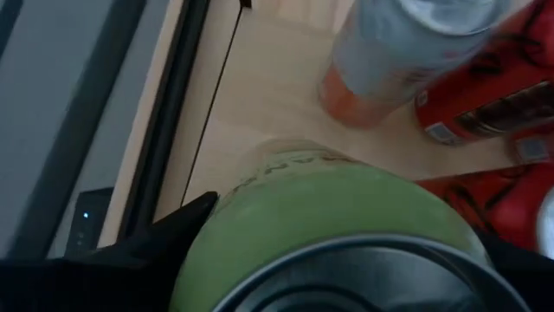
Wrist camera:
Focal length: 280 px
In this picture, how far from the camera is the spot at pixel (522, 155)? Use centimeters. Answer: ~22.8 cm.
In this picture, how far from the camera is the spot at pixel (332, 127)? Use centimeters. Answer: ~23.8 cm.
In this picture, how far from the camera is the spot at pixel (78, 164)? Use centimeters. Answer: ~106.6 cm.
